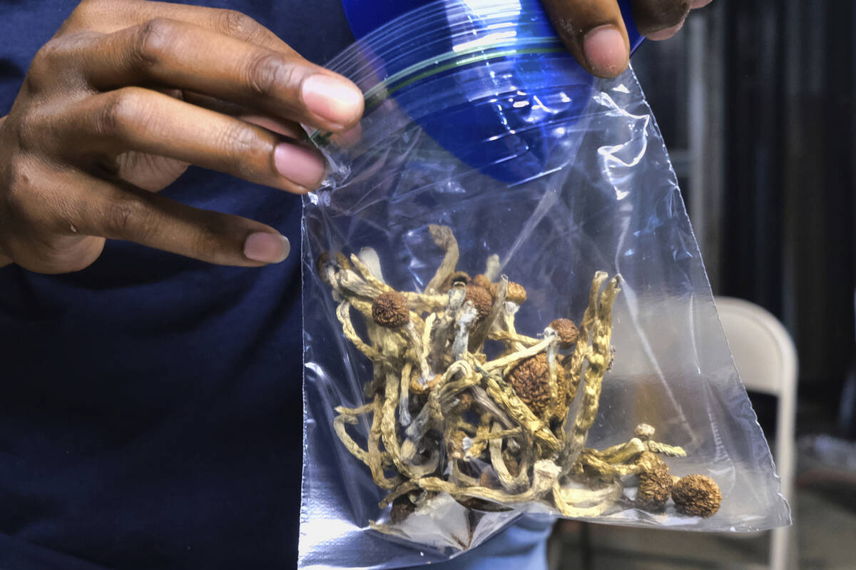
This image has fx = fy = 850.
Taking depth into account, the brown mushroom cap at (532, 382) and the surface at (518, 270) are 3.8 cm apart.
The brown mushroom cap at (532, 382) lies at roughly 22.8 cm from the camera.
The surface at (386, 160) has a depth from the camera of 24.3 cm.
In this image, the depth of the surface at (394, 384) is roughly 24.2 cm.
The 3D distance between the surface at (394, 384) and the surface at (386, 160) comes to 6.4 cm.
